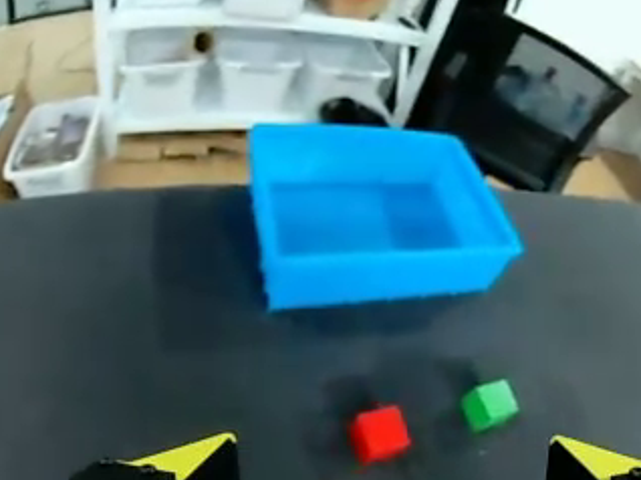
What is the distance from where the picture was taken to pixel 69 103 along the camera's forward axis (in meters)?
1.341

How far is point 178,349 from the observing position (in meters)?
0.305

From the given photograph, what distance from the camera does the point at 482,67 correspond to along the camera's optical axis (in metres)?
1.085

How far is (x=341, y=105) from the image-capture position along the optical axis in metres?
1.496

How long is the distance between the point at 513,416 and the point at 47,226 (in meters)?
0.463

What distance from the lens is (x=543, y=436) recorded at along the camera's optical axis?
12.04 inches

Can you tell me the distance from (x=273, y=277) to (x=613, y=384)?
36.9 cm

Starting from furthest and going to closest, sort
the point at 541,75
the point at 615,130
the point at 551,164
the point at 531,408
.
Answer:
the point at 615,130 → the point at 551,164 → the point at 541,75 → the point at 531,408

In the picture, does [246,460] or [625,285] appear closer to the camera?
[246,460]

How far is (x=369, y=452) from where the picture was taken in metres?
0.259

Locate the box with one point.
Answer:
(386,279)

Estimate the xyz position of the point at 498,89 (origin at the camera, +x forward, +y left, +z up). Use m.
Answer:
(1.099, -0.494, 0.447)

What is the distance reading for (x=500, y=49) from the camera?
39.60 inches

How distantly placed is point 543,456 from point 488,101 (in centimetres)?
108.4

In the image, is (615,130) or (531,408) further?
(615,130)

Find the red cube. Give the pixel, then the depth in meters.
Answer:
[375, 430], 0.265 meters

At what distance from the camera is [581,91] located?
3.050ft

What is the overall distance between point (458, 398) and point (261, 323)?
0.572ft

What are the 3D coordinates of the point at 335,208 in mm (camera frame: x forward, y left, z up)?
(437, -15, 32)
